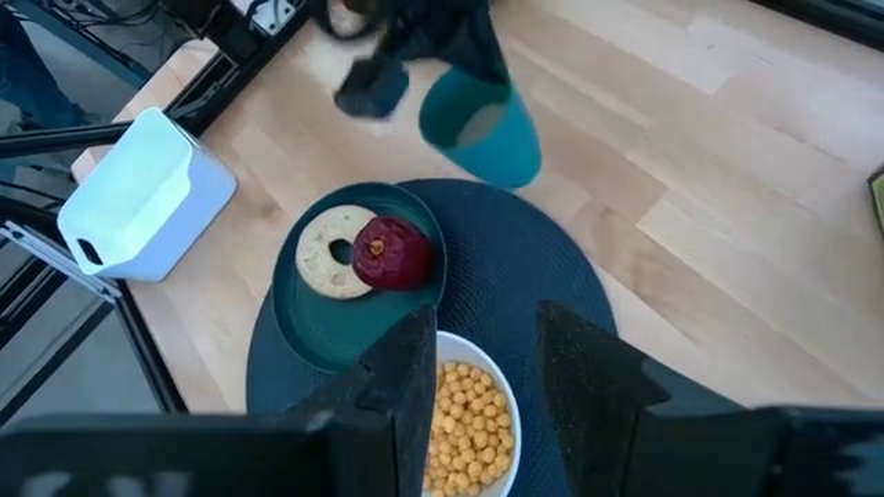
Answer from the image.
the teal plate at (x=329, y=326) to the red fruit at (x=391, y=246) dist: 0.14m
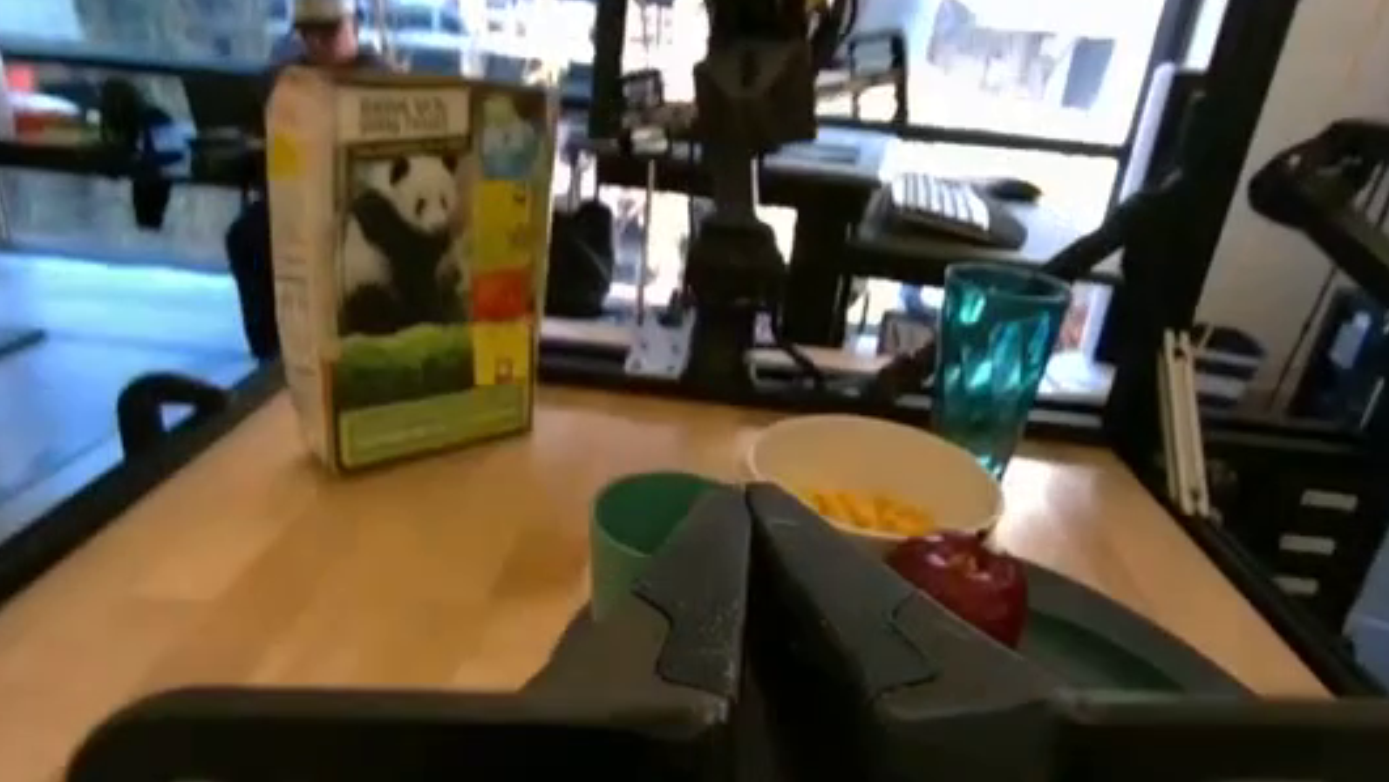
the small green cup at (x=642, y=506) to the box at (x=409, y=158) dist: 0.29m
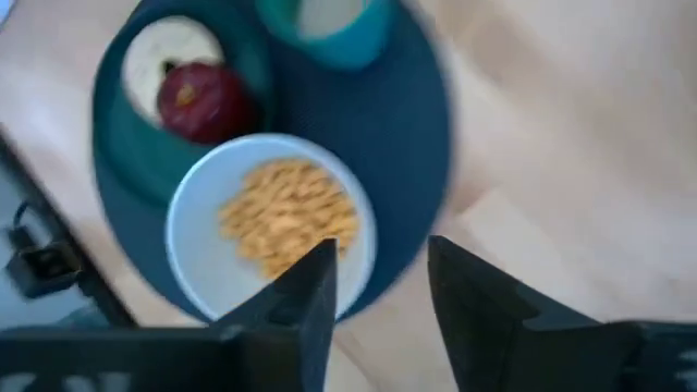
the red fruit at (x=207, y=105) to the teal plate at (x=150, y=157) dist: 0.17m
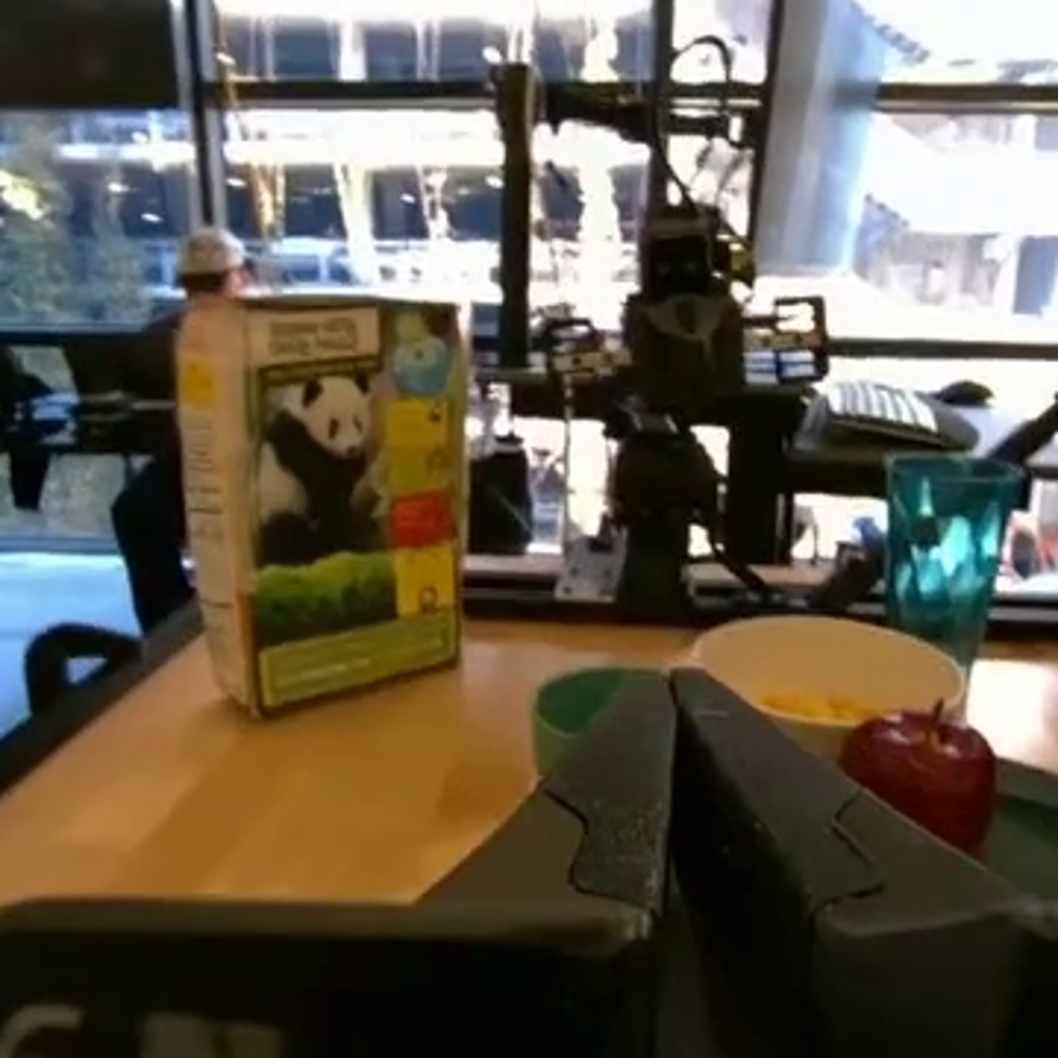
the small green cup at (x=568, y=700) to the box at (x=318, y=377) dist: 0.29m
